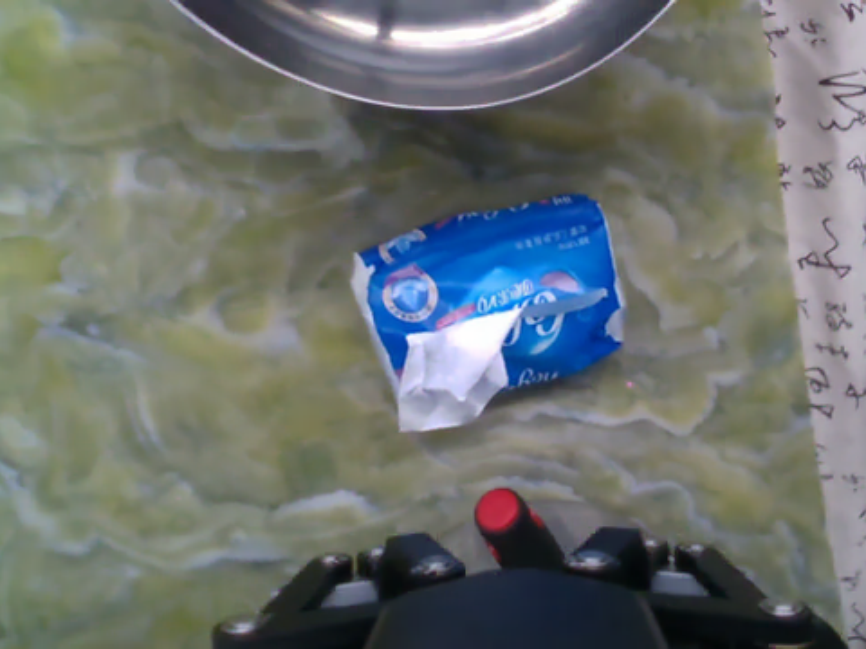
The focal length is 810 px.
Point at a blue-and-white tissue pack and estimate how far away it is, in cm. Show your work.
Pixel: (489, 296)
Endpoints: (376, 348), (614, 267)
Apparent size = √((614 − 376)² + (348 − 267)²) = 251 px
True size ≈ 14.1 cm
Depth = focal length × true size ÷ apparent size = 810 × 14.1 ÷ 251 = 45.5 cm
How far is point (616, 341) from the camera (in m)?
0.50
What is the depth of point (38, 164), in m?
0.43
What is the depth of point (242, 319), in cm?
47.1
